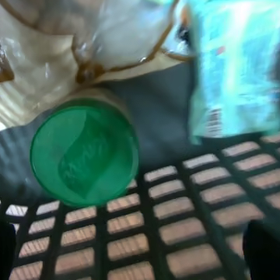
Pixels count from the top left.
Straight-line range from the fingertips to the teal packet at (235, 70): 157 mm.
